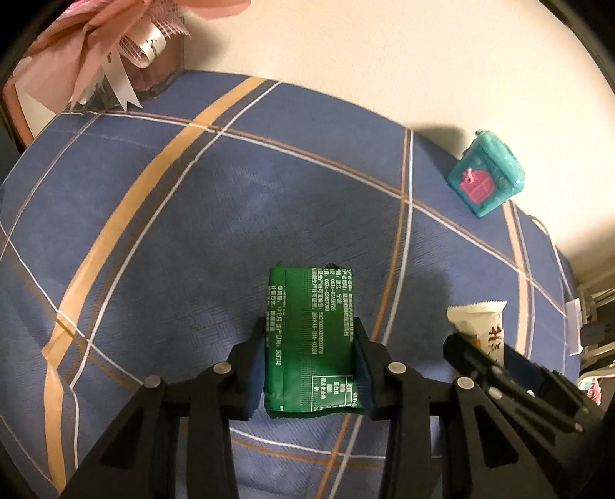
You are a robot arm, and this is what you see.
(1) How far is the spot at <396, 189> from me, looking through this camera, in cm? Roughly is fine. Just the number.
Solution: 21
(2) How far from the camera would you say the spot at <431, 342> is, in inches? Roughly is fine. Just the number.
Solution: 6
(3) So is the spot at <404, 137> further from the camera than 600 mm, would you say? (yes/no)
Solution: no
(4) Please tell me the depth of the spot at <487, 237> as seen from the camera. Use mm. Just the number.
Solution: 227
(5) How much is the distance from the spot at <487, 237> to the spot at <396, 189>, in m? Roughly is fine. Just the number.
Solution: 0.14
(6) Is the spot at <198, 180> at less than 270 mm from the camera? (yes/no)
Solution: yes
